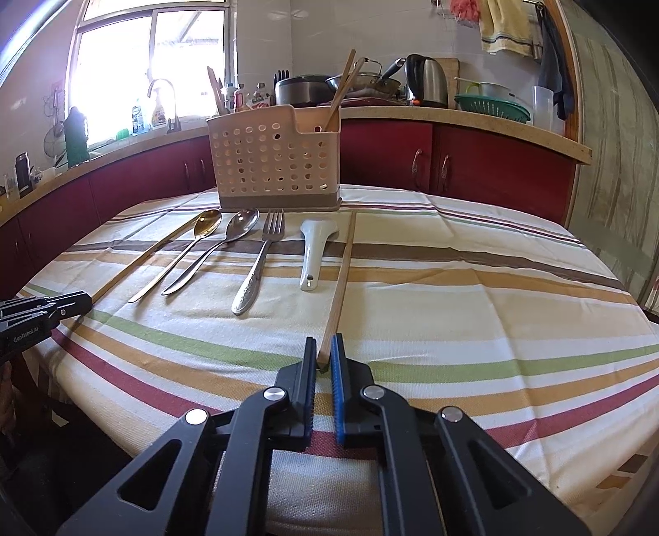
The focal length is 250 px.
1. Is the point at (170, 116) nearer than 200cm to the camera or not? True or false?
true
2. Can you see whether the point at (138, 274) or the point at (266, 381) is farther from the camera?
the point at (138, 274)
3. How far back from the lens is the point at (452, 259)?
21.3cm
